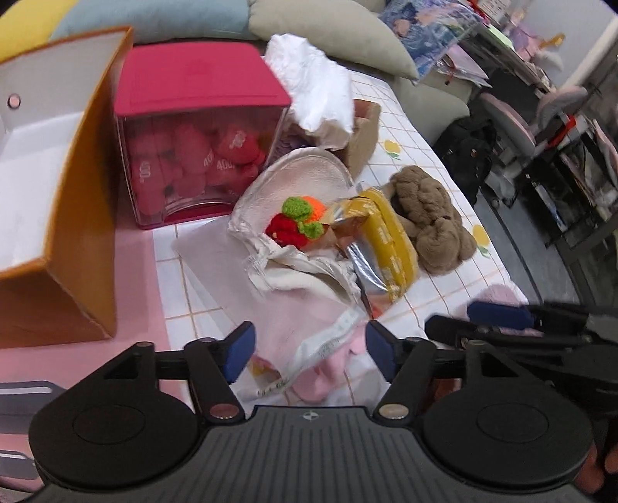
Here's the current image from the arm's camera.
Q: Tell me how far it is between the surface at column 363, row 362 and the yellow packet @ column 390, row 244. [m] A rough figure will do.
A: 0.11 m
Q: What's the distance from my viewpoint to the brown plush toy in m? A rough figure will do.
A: 0.31 m
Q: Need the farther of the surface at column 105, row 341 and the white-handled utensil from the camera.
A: no white-handled utensil in view
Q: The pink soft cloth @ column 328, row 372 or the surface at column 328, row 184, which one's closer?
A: the pink soft cloth @ column 328, row 372
